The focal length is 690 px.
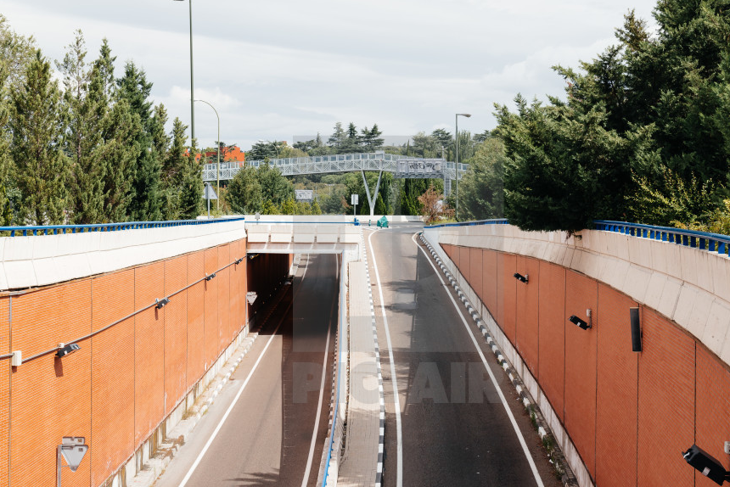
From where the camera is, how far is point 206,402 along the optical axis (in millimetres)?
28540

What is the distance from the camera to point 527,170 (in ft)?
72.3

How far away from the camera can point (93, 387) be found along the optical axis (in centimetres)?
1691

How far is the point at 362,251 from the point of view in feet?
158

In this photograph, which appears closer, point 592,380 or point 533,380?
point 592,380

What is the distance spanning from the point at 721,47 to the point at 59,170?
23.7m

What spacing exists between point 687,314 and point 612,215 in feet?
33.6

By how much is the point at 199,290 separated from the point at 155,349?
6845 mm

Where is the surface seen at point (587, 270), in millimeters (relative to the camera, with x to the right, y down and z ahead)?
(6062, 728, 18589)

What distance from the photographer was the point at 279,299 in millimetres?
52617

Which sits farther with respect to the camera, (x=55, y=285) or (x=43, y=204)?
(x=43, y=204)

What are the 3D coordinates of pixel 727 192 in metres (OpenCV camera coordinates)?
(9.16, -1.29, 17.04)

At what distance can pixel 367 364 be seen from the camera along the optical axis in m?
29.3

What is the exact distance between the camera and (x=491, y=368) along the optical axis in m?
29.1

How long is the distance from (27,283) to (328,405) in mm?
16664

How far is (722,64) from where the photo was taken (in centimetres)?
1584

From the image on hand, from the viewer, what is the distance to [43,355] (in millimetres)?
14114

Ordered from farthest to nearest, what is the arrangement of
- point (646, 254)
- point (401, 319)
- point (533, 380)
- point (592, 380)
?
point (401, 319) → point (533, 380) → point (592, 380) → point (646, 254)

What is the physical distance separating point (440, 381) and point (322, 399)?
5.13 meters

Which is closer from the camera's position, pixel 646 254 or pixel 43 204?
pixel 646 254

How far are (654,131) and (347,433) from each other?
13.8 meters

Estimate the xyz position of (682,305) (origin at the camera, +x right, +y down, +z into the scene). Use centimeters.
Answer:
(539, 106, 1152)

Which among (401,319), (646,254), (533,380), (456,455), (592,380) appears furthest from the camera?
(401,319)
